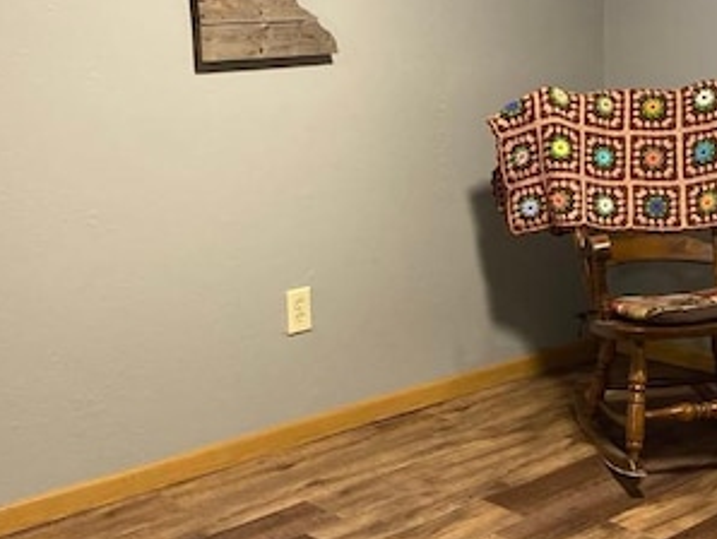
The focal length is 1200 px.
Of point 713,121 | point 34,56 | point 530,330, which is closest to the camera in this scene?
point 34,56

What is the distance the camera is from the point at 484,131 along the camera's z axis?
3541 mm

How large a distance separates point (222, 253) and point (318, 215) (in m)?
0.30

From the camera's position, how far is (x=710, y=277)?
3.68 metres

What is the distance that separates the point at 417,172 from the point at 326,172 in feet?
1.07

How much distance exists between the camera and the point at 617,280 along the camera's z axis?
382 cm

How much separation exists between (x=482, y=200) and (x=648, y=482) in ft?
3.43

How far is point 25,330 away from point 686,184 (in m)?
1.71

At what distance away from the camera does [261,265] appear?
309cm

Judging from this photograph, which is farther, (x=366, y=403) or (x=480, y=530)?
(x=366, y=403)

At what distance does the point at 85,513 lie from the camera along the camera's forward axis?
2.87 metres

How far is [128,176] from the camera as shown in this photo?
9.30 feet

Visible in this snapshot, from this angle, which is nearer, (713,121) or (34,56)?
(34,56)

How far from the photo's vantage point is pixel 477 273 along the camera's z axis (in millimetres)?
3580

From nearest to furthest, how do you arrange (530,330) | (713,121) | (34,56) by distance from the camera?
(34,56) < (713,121) < (530,330)

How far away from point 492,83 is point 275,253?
902mm

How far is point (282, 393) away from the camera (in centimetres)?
318

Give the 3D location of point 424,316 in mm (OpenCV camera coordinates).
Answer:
(192, 133, 3465)

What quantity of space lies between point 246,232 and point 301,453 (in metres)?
0.60

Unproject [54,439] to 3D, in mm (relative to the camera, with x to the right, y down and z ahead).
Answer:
(-690, 382, 2818)

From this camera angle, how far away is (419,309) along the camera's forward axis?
3.45 metres

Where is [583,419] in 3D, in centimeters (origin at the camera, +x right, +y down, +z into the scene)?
(61, 41, 327)

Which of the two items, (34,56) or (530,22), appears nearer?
(34,56)
